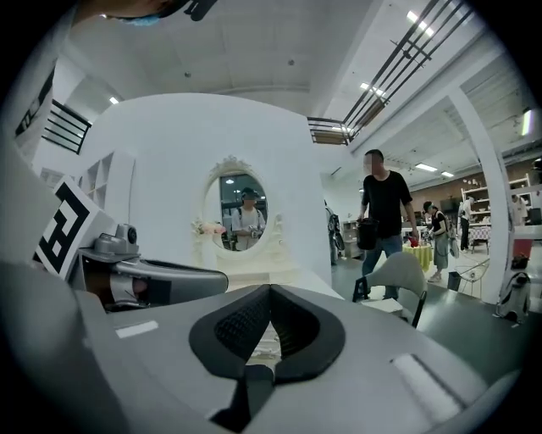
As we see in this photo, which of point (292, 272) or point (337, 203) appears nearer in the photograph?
point (292, 272)

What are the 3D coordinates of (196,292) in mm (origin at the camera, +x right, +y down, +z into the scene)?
(-65, 63, 92)

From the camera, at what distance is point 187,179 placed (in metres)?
0.826

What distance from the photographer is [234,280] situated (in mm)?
757

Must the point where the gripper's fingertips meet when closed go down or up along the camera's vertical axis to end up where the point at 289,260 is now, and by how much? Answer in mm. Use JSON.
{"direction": "down", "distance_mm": 224}

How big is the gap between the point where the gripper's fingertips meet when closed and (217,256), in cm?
80.6

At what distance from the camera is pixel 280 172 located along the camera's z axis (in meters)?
0.897

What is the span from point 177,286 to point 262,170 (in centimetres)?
89.2

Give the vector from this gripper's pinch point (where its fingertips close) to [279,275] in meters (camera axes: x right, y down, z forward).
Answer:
(0.058, 0.274, 0.596)

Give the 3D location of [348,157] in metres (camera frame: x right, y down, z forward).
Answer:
(2.068, -1.662, 2.917)

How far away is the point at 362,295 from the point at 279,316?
1201 millimetres

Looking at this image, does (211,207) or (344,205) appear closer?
(211,207)

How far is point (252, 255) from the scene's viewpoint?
0.820 meters

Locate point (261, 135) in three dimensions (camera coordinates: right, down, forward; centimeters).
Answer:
(-7.8, -67.1, 91.0)

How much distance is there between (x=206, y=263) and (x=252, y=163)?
0.740m

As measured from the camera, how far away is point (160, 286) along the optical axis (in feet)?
0.233

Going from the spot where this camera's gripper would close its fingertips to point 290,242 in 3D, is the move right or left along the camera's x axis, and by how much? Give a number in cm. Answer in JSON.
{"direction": "right", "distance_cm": 14.2}

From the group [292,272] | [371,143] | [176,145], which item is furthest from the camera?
[371,143]

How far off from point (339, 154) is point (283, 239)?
129.50 inches

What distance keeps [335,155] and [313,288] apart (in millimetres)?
3460

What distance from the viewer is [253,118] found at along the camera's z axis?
3.023ft

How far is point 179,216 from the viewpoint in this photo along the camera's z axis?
0.832m

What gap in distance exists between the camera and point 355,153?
9.122 feet

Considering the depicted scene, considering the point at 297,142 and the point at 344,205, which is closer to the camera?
the point at 297,142

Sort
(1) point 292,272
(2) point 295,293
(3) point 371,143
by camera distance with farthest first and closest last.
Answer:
(3) point 371,143 > (1) point 292,272 > (2) point 295,293

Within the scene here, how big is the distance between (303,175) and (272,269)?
0.704 meters

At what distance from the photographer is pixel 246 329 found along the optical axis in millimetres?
70
